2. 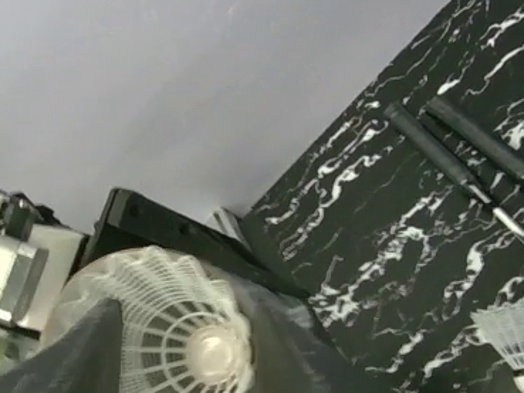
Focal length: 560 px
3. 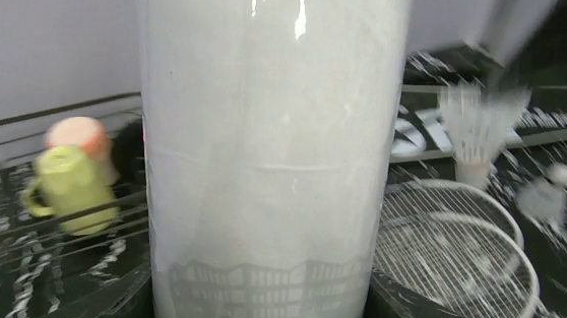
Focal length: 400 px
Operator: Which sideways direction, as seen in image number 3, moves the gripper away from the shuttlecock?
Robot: left
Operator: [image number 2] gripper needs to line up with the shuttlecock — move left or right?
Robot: right
